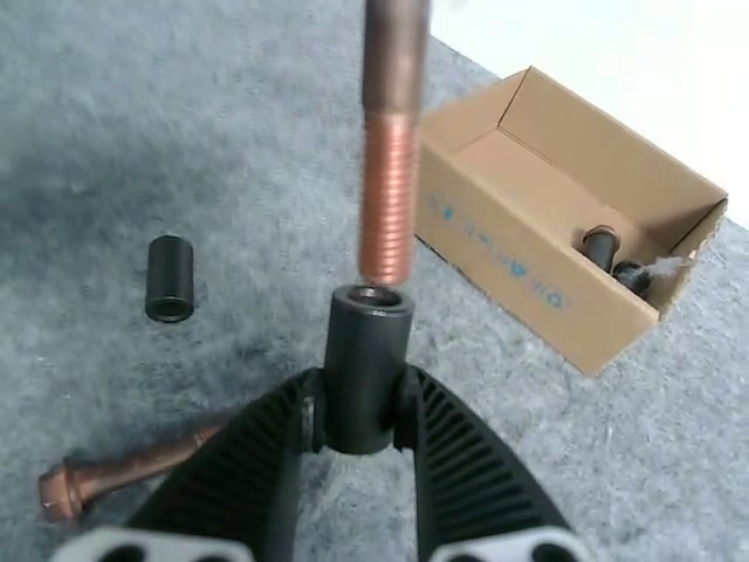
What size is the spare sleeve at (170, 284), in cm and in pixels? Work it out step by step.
Real size ≈ 3.9 cm
Edge pixels: (170, 235), (170, 323)
Size in the image = 323 − 235 = 88 px
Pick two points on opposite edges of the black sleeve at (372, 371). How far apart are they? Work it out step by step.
Real size ≈ 1.8 cm
Edge pixels: (324, 365), (402, 375)
Size in the image = √((402 − 324)² + (375 − 365)²) = 79 px
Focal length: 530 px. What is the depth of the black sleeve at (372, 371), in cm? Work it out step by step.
Depth = focal length × real size ÷ size in the image = 530 × 1.8 ÷ 79 = 12.1 cm
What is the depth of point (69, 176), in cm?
24.8
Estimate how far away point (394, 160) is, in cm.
8.1
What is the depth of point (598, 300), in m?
0.234
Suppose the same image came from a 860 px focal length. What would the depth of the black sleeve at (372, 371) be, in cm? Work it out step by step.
Depth = focal length × real size ÷ size in the image = 860 × 1.8 ÷ 79 = 19.6 cm
